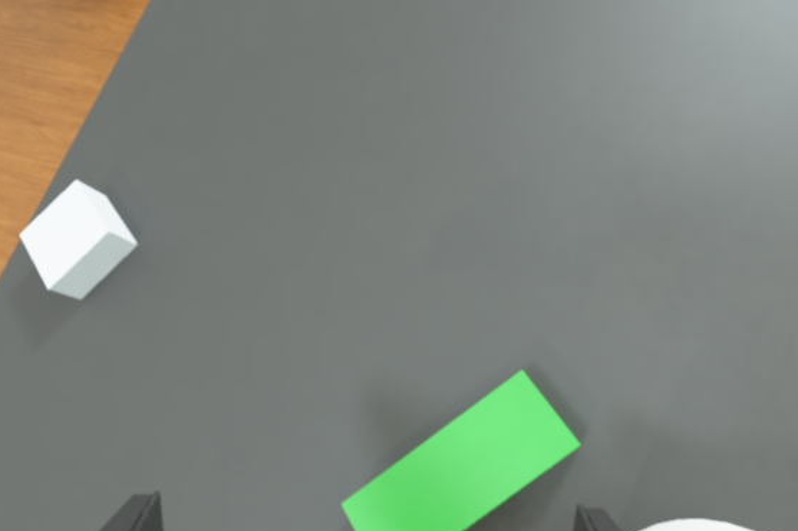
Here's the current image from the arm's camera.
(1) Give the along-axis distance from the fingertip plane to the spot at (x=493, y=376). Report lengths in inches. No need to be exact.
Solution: 4 in forward.
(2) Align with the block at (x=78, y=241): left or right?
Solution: Left, judging by the image.
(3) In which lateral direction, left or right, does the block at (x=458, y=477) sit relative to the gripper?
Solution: I'd say right.
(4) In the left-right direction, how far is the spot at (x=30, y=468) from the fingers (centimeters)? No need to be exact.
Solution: 17 cm to the left or so.
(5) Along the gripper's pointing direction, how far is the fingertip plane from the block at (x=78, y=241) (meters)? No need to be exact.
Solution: That'd be 0.17 m.
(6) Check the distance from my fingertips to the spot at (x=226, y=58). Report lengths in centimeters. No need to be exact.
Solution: 28 cm.
